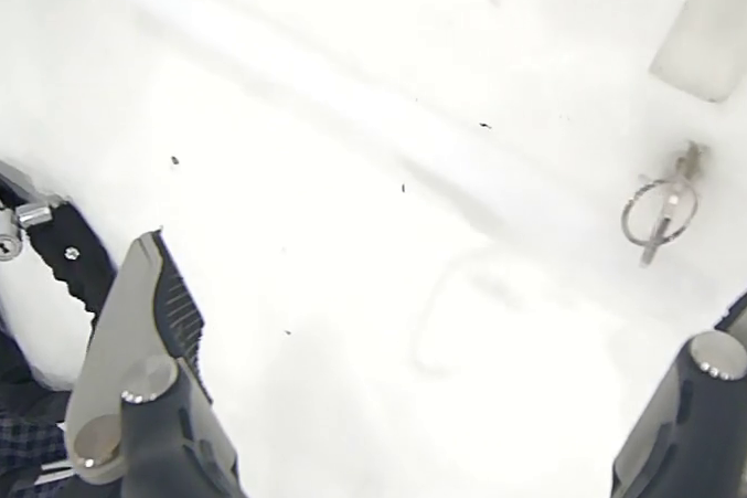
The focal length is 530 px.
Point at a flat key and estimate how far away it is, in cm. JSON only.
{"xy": [664, 214], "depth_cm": 15.0}
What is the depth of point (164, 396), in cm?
8.1
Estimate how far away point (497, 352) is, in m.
0.230
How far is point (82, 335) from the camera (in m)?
0.362
